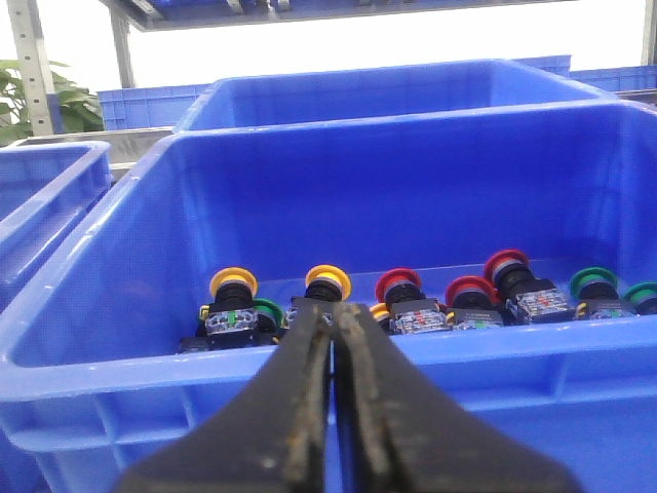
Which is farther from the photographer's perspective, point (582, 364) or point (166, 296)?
point (166, 296)

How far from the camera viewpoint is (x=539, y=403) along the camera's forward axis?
0.186 m

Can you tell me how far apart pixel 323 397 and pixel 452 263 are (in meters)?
0.442

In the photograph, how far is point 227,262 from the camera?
1.647ft

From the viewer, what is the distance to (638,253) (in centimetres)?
45.5

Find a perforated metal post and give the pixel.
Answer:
(30, 62)

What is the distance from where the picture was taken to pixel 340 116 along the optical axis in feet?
2.560

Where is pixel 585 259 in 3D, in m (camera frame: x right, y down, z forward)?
(0.260, 0.036, 0.515)

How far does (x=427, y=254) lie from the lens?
51.3 cm

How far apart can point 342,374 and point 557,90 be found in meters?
0.562

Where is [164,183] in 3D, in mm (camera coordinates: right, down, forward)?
(-132, -32, 405)

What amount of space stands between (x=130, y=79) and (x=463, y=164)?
1725mm

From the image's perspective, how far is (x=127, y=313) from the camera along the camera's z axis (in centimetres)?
30.4

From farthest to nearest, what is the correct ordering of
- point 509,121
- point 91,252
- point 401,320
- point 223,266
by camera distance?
point 223,266 → point 509,121 → point 401,320 → point 91,252

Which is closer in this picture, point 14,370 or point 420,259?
point 14,370

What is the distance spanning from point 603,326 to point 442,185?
31.2 centimetres

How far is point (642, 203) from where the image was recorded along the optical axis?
17.43 inches

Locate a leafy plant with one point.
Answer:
(74, 109)

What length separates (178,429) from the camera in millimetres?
183
